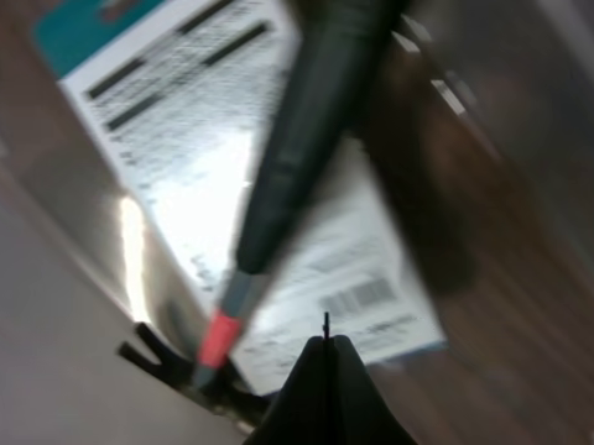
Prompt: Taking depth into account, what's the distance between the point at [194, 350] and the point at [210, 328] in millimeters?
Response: They're about 48 millimetres apart.

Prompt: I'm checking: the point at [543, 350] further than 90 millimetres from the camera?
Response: Yes.

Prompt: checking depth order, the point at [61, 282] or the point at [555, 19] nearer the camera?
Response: Looks like the point at [555, 19].

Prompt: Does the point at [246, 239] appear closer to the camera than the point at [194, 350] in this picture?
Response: Yes.

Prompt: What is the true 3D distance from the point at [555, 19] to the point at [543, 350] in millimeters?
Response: It's about 117 millimetres.

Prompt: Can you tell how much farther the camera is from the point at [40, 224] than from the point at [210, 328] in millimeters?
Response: 42 millimetres.

